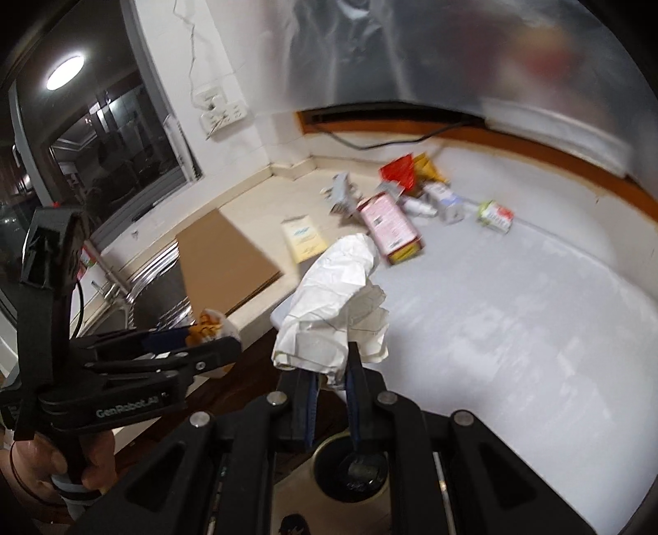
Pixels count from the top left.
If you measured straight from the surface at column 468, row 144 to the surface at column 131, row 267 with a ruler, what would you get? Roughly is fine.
86 cm
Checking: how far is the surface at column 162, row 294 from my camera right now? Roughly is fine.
51 cm
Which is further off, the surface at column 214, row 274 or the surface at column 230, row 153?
the surface at column 230, row 153
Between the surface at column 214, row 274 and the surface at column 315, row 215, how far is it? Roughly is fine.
21 cm
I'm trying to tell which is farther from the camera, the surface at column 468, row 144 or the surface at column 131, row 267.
the surface at column 131, row 267
